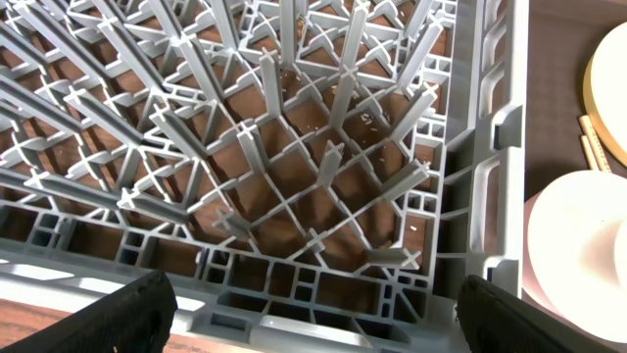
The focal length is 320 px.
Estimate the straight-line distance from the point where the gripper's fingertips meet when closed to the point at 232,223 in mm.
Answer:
102

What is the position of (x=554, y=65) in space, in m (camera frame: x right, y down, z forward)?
(0.241, -0.113, 0.318)

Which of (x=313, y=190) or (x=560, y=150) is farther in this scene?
(x=560, y=150)

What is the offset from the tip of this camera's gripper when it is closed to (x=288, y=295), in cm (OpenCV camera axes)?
(-2.0, 5.7, 14.8)

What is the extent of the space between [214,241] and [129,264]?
0.064 metres

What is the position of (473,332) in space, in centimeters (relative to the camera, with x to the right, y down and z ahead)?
(4.3, 4.3, 8.7)

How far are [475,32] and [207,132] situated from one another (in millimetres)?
241

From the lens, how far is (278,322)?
18.8 cm

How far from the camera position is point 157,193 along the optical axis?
0.258m

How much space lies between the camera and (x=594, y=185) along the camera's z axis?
22.4 cm

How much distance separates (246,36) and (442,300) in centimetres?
27.6

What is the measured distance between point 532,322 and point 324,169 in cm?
15.6

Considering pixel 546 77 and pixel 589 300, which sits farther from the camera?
pixel 546 77

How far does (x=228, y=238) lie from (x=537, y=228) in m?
0.225

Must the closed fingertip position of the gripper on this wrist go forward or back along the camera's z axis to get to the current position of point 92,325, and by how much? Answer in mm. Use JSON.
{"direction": "back", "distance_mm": 31}

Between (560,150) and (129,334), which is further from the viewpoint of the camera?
(560,150)

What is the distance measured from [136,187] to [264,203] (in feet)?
0.331

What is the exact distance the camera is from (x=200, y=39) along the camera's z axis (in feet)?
0.979

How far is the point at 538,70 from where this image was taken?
0.315 metres

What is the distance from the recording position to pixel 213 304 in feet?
0.622

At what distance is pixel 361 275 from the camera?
250 mm

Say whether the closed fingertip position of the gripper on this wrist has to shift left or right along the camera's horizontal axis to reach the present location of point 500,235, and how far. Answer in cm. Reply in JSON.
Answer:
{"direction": "right", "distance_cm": 10.7}

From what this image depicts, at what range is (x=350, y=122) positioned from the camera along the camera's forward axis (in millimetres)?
290

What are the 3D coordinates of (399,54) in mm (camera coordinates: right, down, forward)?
(79, -116, 300)

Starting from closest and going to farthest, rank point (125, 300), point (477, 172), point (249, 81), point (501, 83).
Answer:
point (125, 300)
point (477, 172)
point (501, 83)
point (249, 81)

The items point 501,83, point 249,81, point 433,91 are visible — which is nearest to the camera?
point 433,91

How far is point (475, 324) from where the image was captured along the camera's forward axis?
8.6 centimetres
